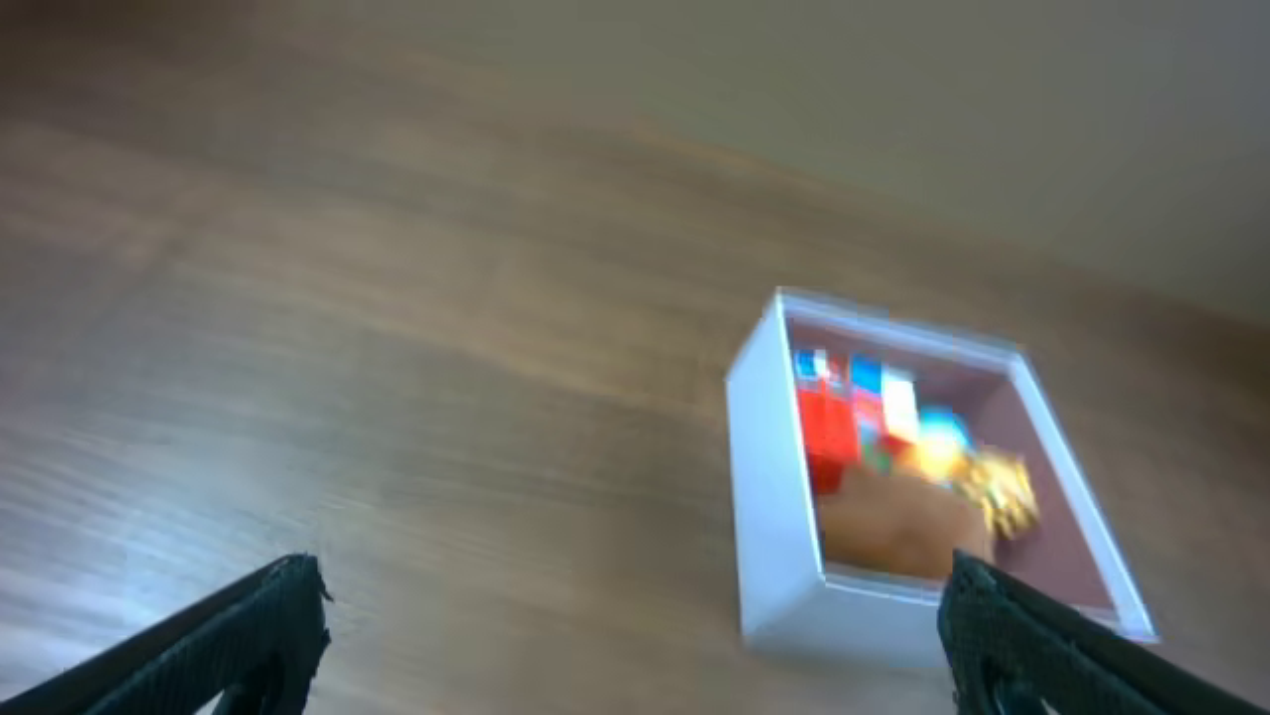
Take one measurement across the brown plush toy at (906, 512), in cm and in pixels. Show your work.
Real size ≈ 5.2 cm
Endpoints: (897, 572), (912, 478)
Apparent size = √((912 − 897)² + (572 − 478)²) = 95 px
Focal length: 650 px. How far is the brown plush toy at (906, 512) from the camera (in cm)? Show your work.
Distance = focal length × real size ÷ apparent size = 650 × 5.2 ÷ 95 = 35.6 cm
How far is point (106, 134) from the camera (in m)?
0.47
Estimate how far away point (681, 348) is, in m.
0.49
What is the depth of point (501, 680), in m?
0.31
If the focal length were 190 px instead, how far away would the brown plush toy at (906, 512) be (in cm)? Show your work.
Distance = focal length × real size ÷ apparent size = 190 × 5.2 ÷ 95 = 10.4 cm
